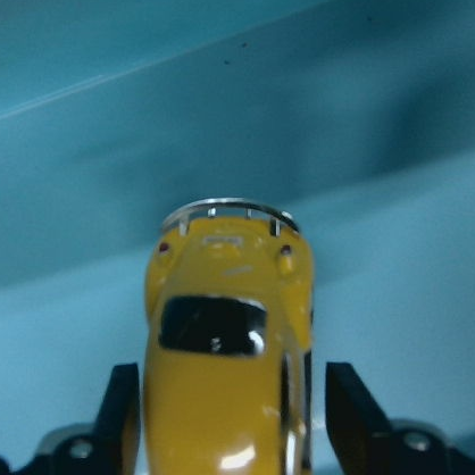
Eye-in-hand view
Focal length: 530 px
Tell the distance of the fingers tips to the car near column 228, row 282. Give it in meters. 0.045
